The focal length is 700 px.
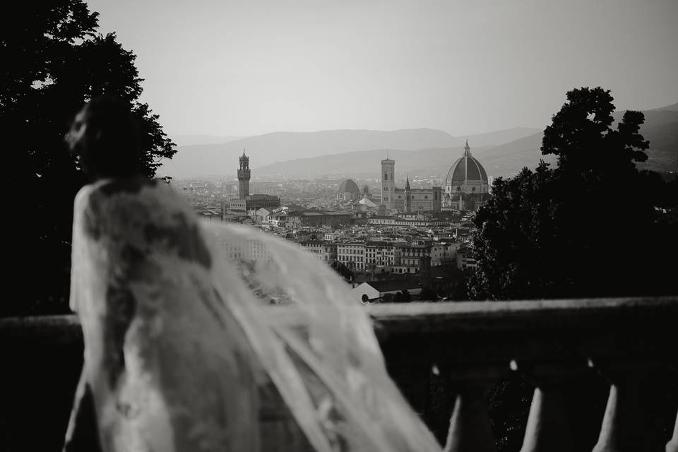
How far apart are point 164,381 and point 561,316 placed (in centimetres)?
129

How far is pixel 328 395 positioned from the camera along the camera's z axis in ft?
6.39

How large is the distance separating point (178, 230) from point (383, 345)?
762 millimetres

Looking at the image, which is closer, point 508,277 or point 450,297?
point 508,277

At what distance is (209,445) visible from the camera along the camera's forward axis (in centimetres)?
168

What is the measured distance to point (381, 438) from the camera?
1.91 metres

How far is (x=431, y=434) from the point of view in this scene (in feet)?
6.61

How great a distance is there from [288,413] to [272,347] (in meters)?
0.20

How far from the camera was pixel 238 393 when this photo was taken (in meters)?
1.76

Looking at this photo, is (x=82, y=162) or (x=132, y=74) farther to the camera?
(x=132, y=74)

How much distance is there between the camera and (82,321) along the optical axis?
187 cm

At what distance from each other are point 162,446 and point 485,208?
15033 mm

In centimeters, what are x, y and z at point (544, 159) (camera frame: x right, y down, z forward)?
(503, -162, 1708)

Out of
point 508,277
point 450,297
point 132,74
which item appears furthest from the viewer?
point 450,297

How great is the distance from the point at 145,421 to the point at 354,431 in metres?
0.56

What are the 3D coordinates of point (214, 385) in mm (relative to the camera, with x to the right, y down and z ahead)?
(-309, 395, 1728)

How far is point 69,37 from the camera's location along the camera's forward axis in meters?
11.3

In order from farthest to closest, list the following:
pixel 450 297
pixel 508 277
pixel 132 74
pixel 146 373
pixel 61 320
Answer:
pixel 450 297 → pixel 508 277 → pixel 132 74 → pixel 61 320 → pixel 146 373

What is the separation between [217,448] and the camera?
1.69 m

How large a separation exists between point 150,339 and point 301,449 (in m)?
0.54

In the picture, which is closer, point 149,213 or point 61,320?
point 149,213

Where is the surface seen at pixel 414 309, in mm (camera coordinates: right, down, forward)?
(240, 267, 2221)

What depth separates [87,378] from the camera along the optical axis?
5.80 feet
